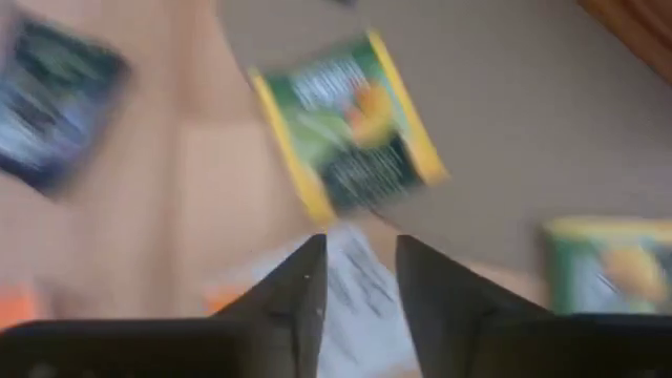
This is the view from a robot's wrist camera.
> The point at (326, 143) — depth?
Depth: 15.7 cm.
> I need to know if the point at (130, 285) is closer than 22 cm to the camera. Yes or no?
yes
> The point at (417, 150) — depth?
Approximately 15.9 cm.
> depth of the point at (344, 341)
It's about 15.2 cm away.
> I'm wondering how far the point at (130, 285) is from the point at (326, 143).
Roughly 11.0 cm in a straight line.
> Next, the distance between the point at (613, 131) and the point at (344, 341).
I get 16.4 cm.
